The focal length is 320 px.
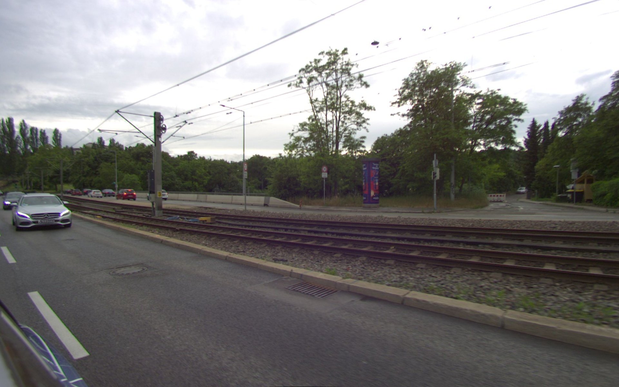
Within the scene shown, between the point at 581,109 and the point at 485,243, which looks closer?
the point at 485,243

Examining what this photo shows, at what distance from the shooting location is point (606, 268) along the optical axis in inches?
220

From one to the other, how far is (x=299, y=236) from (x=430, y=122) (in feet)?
86.4

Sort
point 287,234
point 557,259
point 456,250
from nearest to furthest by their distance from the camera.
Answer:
point 557,259
point 456,250
point 287,234

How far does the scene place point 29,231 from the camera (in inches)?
489

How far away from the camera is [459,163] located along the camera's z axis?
32.0m

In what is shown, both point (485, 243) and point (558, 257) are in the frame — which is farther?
point (485, 243)

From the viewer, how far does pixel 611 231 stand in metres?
8.66

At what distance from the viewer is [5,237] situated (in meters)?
10.9

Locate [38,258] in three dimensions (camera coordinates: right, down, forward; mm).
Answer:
(-6154, 1478, 7442)

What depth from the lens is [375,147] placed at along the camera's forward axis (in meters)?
41.1

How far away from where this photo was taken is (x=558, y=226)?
33.4 ft

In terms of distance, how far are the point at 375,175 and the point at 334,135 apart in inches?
308

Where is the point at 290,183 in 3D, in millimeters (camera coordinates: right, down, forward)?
(-1507, -869, 34020)

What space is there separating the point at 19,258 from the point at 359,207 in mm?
24415

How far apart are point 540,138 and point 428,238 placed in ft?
220

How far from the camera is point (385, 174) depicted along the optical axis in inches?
1378

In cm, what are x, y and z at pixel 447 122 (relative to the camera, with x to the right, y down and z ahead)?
(1270, -604, 2872)

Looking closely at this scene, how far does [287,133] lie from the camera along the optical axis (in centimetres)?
3265

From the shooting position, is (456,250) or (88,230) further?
(88,230)

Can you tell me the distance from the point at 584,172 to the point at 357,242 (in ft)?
116

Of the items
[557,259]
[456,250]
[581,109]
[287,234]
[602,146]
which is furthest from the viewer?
[581,109]

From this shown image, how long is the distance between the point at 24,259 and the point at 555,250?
38.8ft
